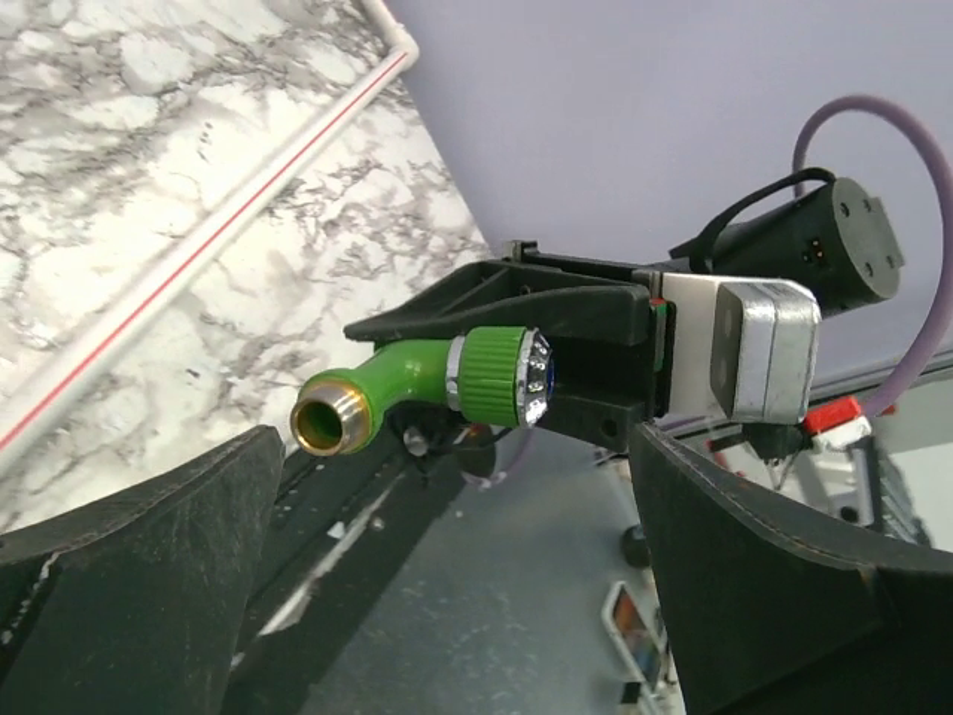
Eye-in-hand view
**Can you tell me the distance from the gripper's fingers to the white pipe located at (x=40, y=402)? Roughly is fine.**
I estimate 29 cm.

